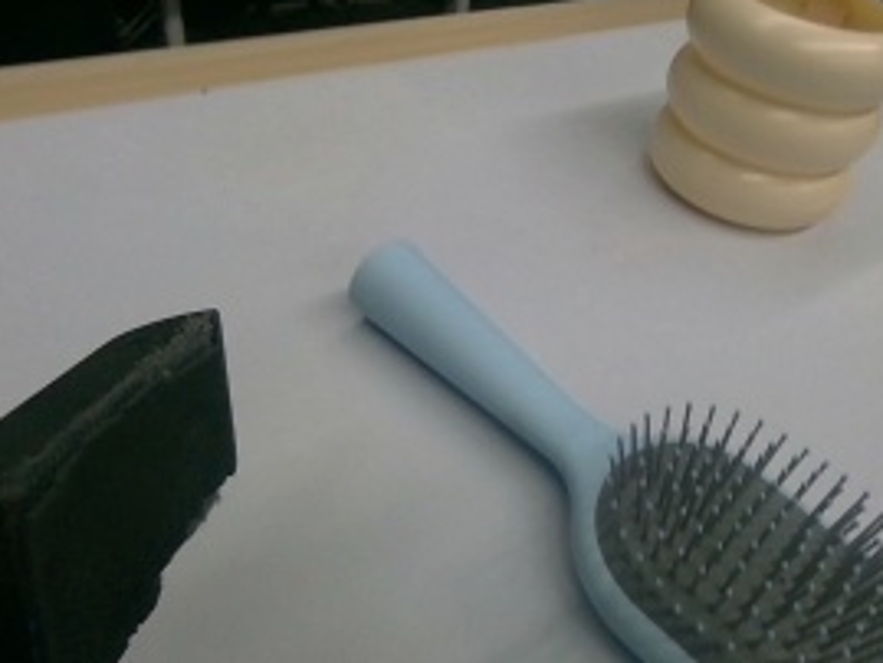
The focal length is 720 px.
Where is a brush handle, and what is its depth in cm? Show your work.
Pixel: (405, 297)
Endpoints: (365, 258), (579, 461)
Size in the image = sqrt((579 - 365)^2 + (461 - 258)^2) = 295 px
Physical size: about 10.1 cm
Distance = focal length * physical size / size in the image = 720 * 10.1 / 295 = 24.7 cm
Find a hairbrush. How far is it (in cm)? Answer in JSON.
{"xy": [753, 582], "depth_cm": 17.8}
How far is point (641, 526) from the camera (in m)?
0.187
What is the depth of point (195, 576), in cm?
18.5
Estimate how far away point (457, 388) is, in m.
0.236
